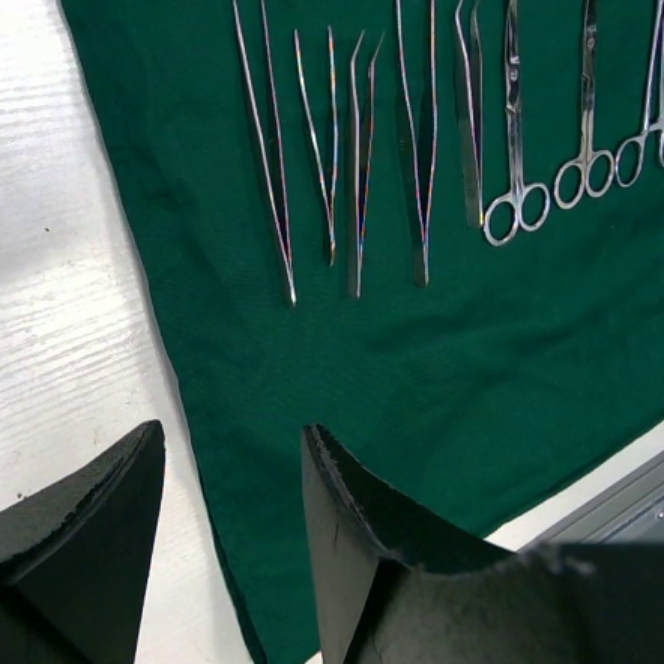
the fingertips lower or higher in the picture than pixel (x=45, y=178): Lower.
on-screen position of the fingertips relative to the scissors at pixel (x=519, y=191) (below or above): Below.
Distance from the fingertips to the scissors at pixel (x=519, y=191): 26.6 centimeters.
